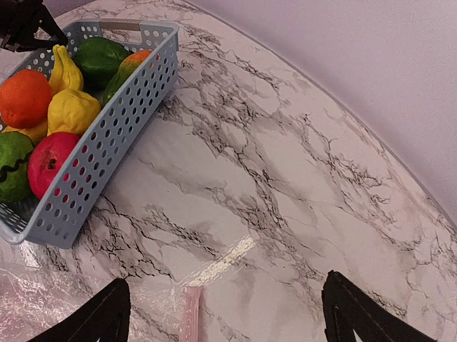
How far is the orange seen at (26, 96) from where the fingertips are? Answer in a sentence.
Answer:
The orange seen at (26, 96) lies roughly 283 mm from the fingertips.
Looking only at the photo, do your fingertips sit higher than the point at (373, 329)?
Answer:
Yes.
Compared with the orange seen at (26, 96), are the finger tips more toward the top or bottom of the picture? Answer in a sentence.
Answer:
The finger tips are nearer the bottom of the picture than the orange seen at (26, 96).
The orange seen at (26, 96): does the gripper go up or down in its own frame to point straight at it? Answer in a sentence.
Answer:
In gripper coordinates, the vertical direction toward the orange seen at (26, 96) is up.
